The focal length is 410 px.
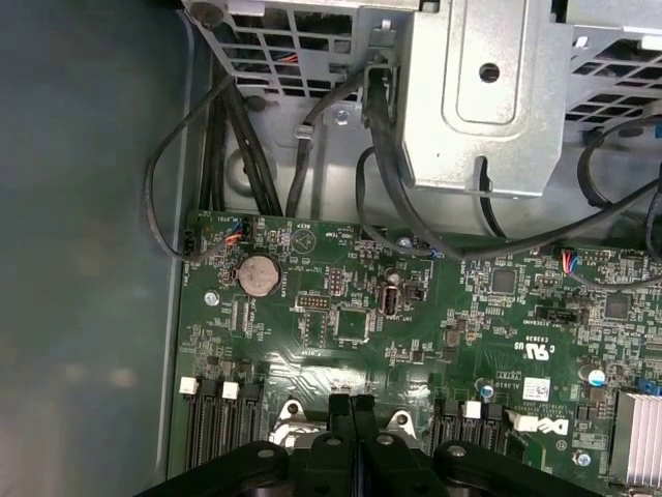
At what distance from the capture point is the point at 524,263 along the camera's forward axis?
0.20 meters

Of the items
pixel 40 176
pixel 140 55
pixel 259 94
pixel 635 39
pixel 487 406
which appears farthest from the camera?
pixel 259 94

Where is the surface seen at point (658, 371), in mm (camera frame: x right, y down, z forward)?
(166, 59, 205)

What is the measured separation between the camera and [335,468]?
9.7 centimetres

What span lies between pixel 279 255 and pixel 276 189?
3.9 cm

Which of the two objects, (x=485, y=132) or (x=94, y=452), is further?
(x=94, y=452)

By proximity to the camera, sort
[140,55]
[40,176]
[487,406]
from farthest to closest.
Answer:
[487,406] → [140,55] → [40,176]

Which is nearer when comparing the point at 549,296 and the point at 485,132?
the point at 485,132

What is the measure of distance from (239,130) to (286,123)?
2.7cm

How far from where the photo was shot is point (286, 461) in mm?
105

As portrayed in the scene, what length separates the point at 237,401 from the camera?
0.21 meters

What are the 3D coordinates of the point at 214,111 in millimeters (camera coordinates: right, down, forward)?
(-61, -76, 219)

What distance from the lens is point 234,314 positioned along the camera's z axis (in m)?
0.21

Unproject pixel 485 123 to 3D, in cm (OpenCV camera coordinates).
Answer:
(4.7, -3.9, 12.3)

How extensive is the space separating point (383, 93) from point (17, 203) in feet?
0.37

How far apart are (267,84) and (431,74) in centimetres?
10.0

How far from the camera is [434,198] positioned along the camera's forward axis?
8.61 inches

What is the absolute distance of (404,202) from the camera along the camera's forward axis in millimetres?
145

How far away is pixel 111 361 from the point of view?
153 millimetres

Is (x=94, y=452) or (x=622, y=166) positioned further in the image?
(x=622, y=166)

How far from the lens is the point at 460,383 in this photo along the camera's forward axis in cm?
20.7

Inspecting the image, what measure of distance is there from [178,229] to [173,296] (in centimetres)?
3.4

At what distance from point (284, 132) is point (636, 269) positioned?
19.5 centimetres
